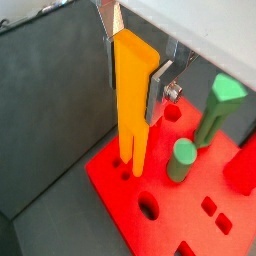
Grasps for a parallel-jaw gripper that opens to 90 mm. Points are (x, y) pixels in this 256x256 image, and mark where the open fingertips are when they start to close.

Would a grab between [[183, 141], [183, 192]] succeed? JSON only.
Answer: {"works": false, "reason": "blocked"}

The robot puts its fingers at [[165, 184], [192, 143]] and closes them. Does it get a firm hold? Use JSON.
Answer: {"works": false, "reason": "blocked"}

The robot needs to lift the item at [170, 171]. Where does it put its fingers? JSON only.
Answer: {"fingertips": [[164, 152], [195, 176]]}

